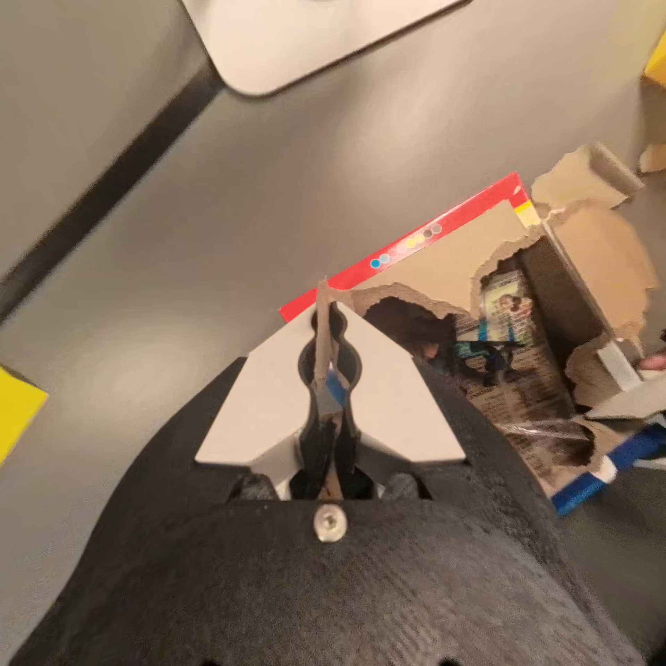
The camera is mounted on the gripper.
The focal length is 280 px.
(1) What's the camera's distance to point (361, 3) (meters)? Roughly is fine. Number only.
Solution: 0.21
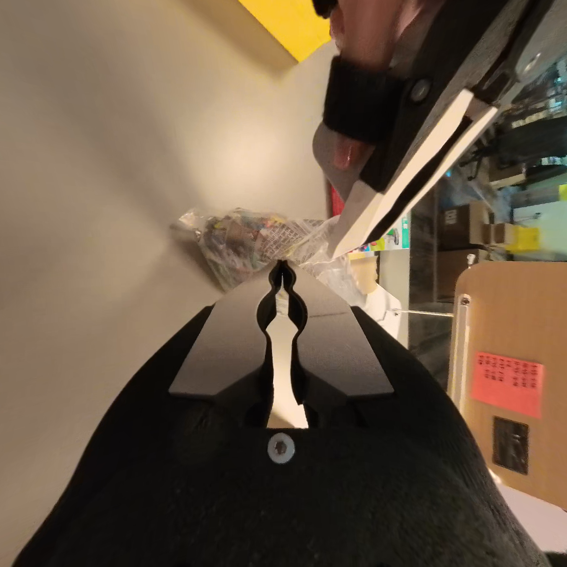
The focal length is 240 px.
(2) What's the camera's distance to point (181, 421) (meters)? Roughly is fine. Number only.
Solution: 0.06
